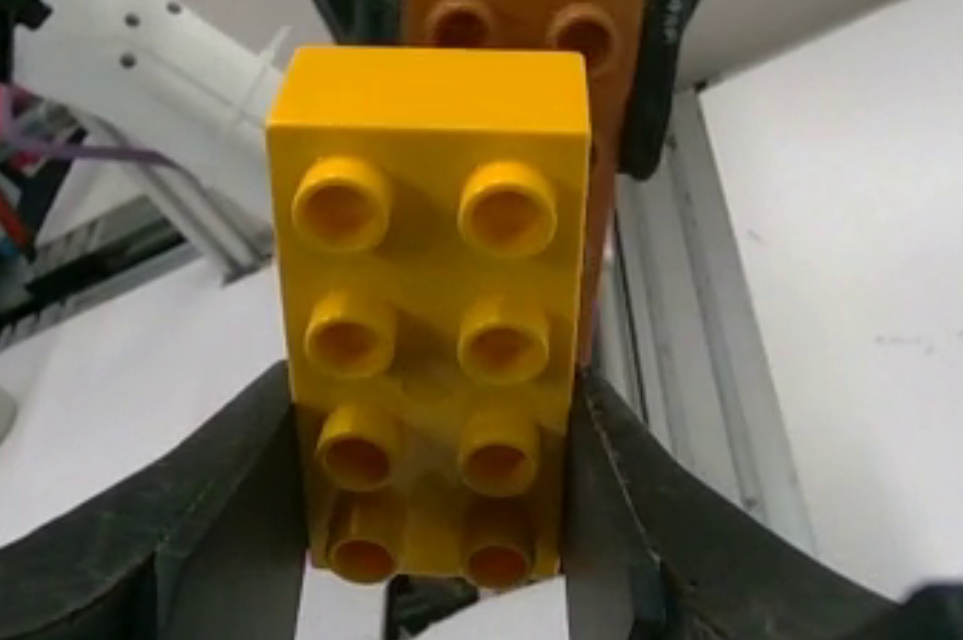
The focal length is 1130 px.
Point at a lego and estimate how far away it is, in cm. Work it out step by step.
Position in the image: (427, 167)
Edge pixels: (284, 312), (579, 320)
Span in the image = sqrt((579 - 284)^2 + (320 - 312)^2) = 295 px
Actual span ≈ 3.1 cm
Depth = focal length * actual span / span in the image = 1130 * 3.1 / 295 = 11.9 cm
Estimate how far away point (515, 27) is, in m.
0.149
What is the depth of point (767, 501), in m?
0.508
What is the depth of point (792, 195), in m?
0.634
